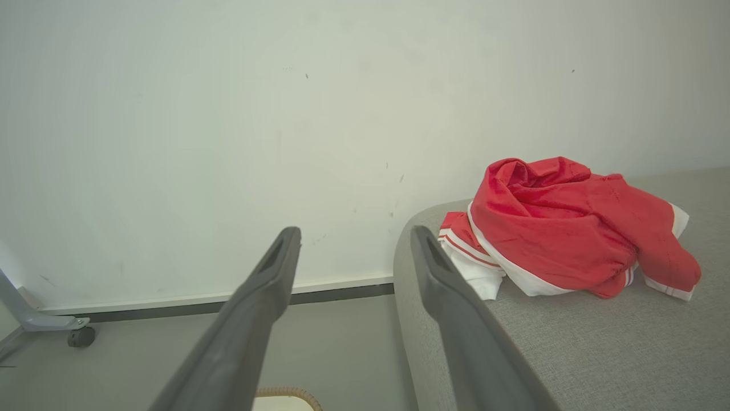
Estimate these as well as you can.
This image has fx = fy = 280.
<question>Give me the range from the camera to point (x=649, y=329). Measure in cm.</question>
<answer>Looks like 22.6 centimetres.</answer>
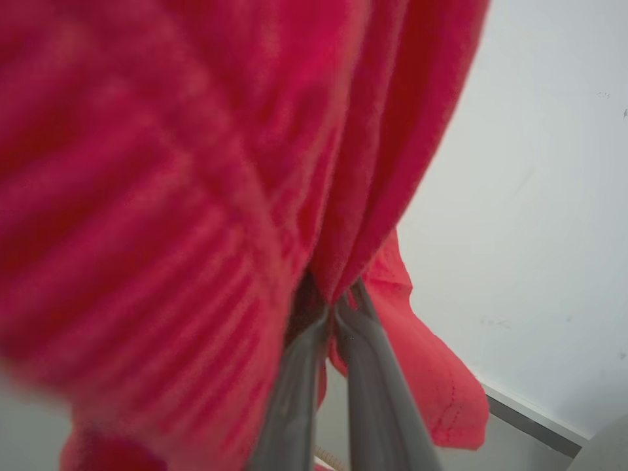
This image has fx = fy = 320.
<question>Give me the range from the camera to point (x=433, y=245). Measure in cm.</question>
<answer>Looks like 60.5 centimetres.</answer>
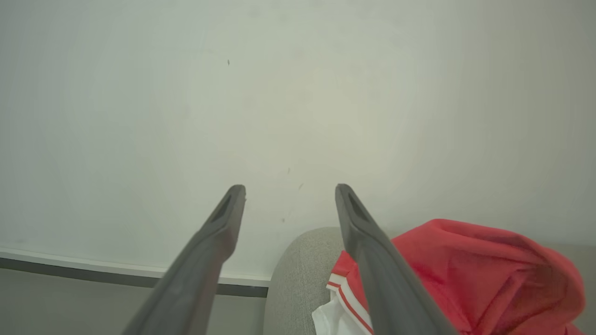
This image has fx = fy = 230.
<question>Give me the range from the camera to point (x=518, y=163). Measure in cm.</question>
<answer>Looks like 52.0 centimetres.</answer>
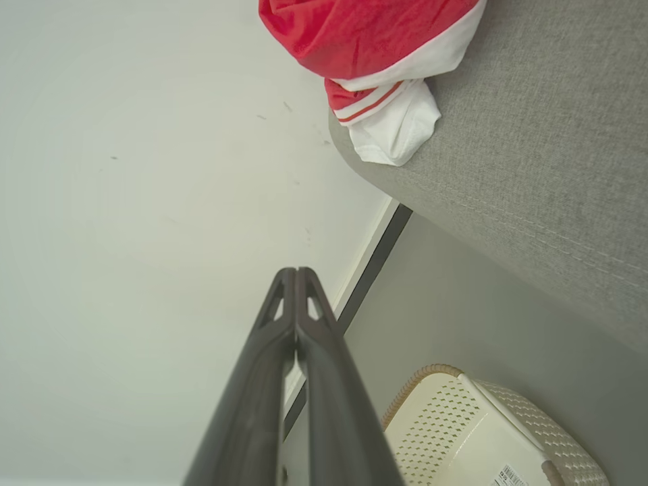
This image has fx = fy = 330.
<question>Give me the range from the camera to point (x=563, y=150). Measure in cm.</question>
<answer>Looks like 15.7 centimetres.</answer>
